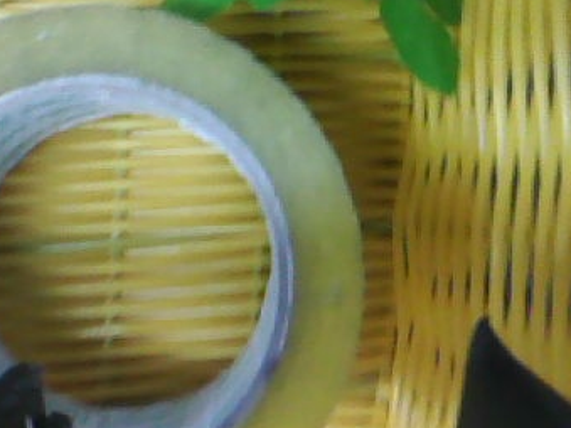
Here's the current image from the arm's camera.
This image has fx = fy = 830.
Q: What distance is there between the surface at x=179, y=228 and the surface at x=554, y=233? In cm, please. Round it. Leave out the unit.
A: 10
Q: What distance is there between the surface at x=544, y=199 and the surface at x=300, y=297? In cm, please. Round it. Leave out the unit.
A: 5
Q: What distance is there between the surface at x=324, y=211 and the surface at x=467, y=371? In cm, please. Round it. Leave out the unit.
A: 6
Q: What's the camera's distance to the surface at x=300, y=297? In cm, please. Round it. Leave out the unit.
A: 17
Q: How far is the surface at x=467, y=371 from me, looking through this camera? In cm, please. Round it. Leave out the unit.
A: 11
